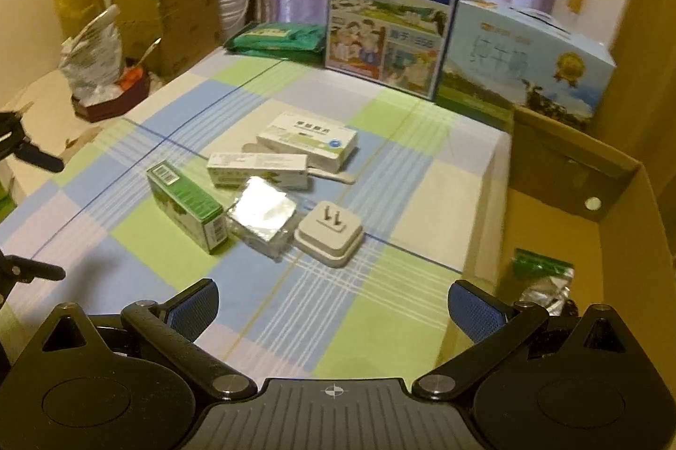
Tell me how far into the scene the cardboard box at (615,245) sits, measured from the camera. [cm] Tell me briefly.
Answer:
Approximately 36.0 cm.
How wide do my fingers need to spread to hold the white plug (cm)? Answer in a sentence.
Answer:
I'd say 6.5 cm.
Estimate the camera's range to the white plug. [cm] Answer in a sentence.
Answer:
The camera is 37.2 cm from the white plug.
